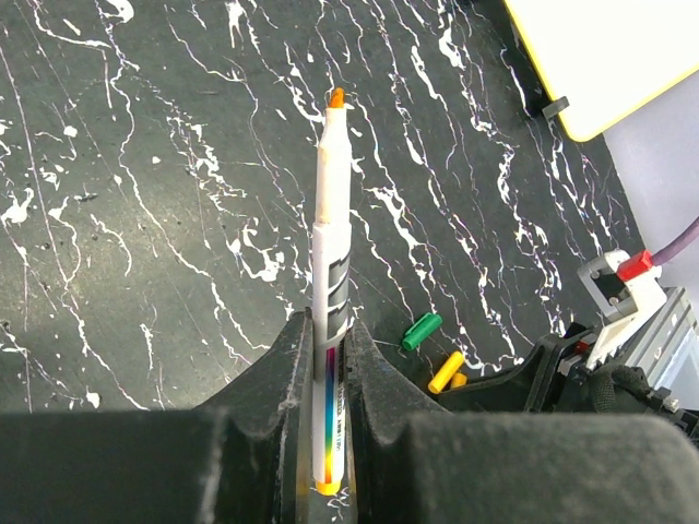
### how far away is pixel [208, 270] from the camera in this shot
approx. 30.3 cm

### how far away is pixel [270, 100] from the camera in this shot
approx. 34.6 cm

### how far away is pixel [96, 358] from the camera in this shot
approx. 25.9 cm

### how far away is pixel [336, 407] from the camera in this shot
approx. 13.2 cm

### how far away is pixel [506, 163] from the camera in this shot
approx. 50.3 cm

### how far away is pixel [12, 135] from the camera in this shot
approx. 24.9 cm

### the depth at pixel [139, 230]?
approx. 28.1 cm

